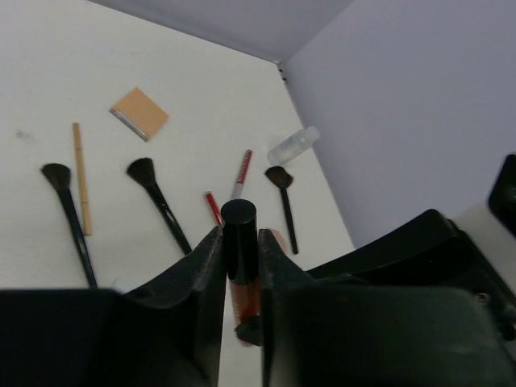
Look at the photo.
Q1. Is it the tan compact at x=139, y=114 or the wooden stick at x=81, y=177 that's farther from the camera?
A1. tan compact

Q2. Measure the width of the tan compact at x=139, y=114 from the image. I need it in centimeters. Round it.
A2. 7

